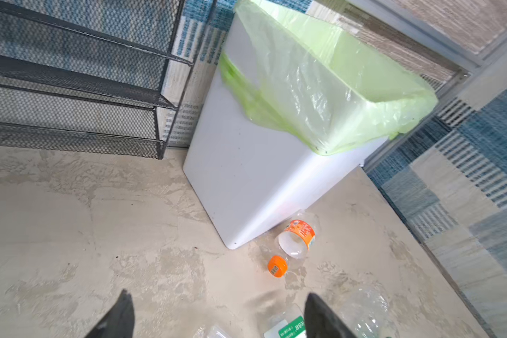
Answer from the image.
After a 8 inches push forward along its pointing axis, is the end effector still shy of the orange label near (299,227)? Yep.
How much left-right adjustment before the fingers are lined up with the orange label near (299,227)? 6.3 inches right.
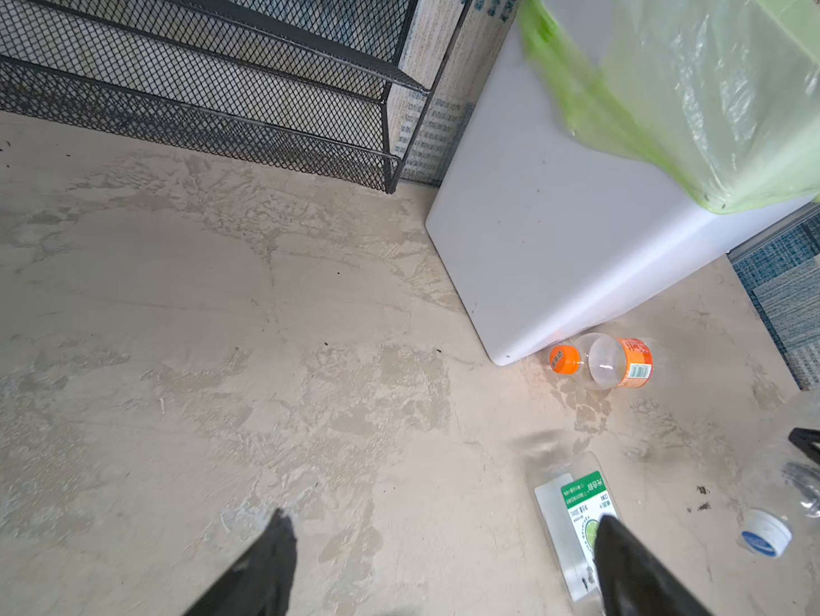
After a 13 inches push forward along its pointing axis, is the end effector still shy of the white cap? Nope.
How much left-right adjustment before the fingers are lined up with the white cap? 10.6 inches right.
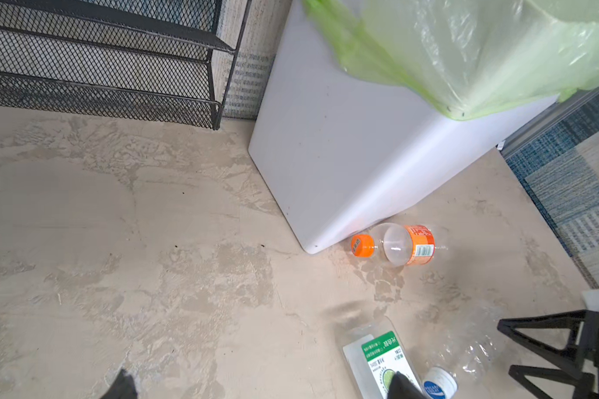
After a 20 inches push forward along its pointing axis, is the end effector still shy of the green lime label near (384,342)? Nope.
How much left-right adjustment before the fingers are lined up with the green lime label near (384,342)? 5.8 inches right.
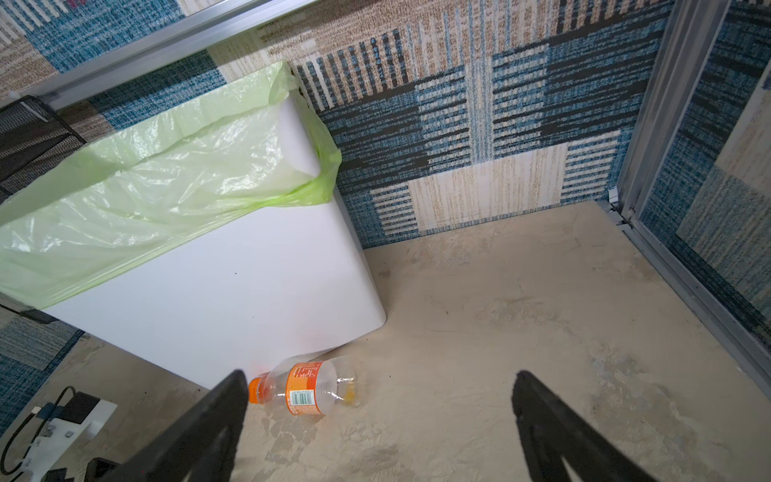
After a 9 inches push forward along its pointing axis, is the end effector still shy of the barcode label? Nope.
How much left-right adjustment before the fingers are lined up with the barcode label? 3.6 inches left.
